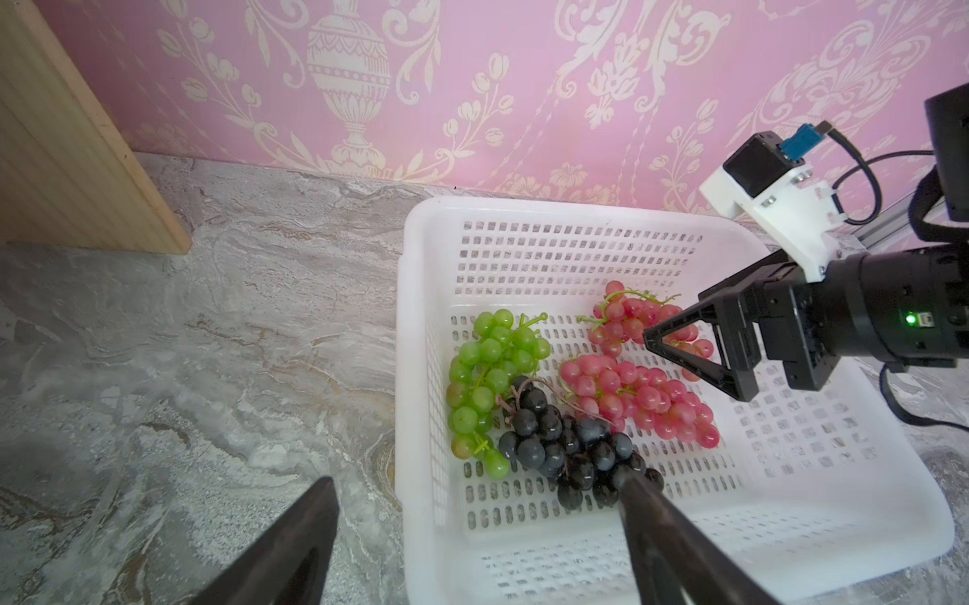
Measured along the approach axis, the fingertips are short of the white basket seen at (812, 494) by 11.3cm.
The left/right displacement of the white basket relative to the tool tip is 26.6cm to the right.
